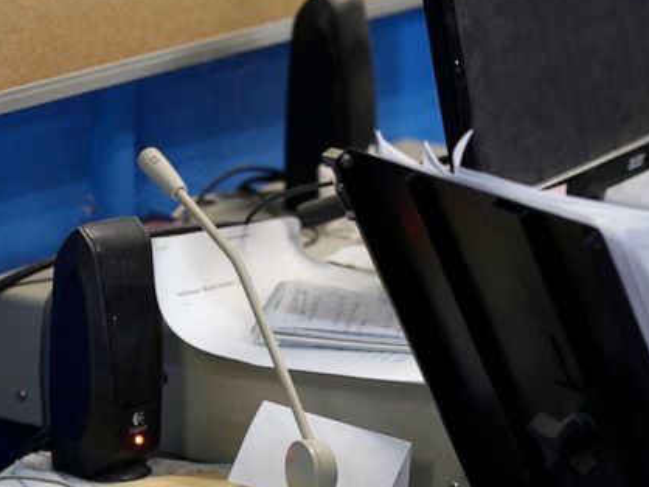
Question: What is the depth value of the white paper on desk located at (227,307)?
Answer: about 2.35 m

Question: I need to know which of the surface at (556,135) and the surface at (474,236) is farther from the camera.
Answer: the surface at (556,135)

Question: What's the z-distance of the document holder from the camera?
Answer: about 2.07 m

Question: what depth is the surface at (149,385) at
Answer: about 2.28 m

